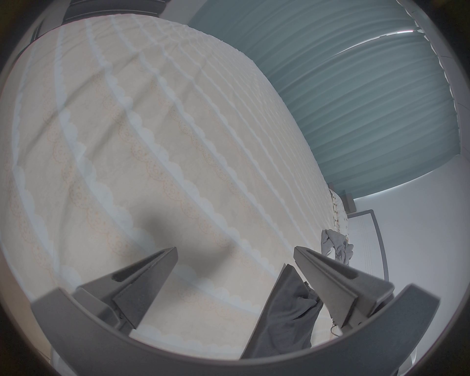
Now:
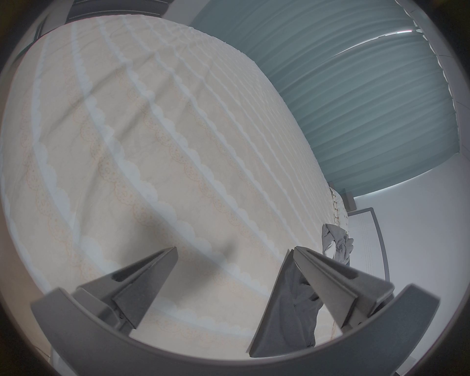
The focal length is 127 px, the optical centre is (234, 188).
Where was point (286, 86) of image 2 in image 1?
[285, 86]
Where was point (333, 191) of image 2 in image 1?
[332, 193]
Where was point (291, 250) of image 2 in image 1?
[287, 265]
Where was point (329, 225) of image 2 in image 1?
[328, 231]
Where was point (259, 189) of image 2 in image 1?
[253, 202]
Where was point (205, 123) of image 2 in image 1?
[191, 130]
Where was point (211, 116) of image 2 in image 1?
[199, 121]
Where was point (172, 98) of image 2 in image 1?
[153, 103]
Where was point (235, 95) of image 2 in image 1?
[229, 96]
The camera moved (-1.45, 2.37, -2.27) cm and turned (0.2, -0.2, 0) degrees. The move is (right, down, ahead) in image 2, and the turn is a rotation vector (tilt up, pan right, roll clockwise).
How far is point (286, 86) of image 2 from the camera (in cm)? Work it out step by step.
In image 1: (285, 86)
Lens distortion: too large to triangulate
Depth by eye ≈ 106.5 cm
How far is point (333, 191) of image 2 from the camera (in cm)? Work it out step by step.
In image 1: (332, 193)
Lens distortion: too large to triangulate
Depth by eye ≈ 118.5 cm
